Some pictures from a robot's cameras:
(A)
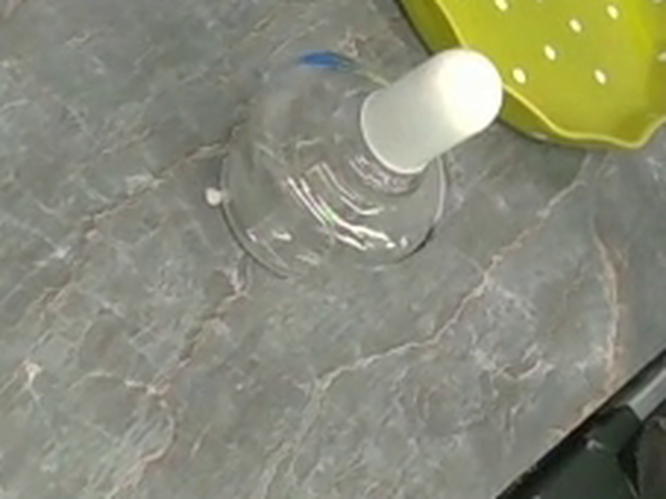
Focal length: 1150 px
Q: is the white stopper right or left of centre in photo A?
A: Right.
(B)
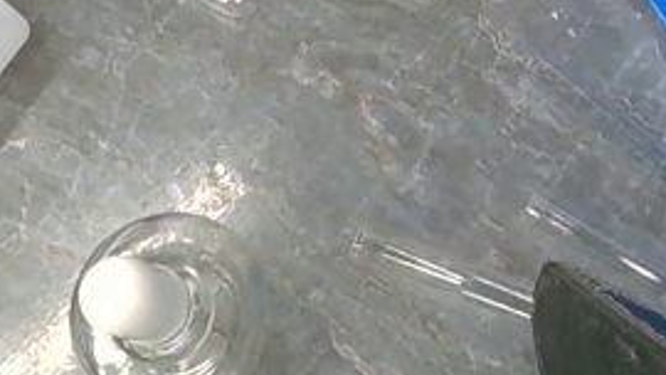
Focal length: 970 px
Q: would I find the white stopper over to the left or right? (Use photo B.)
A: Left.
